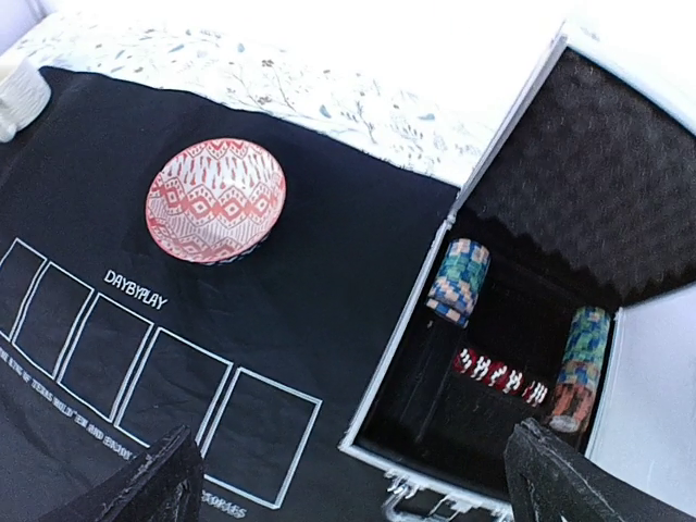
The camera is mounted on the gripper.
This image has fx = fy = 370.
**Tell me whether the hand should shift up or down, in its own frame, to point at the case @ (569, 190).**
up

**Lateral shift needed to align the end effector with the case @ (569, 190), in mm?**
right: 144 millimeters

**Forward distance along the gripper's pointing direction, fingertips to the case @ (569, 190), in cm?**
15.0 centimeters

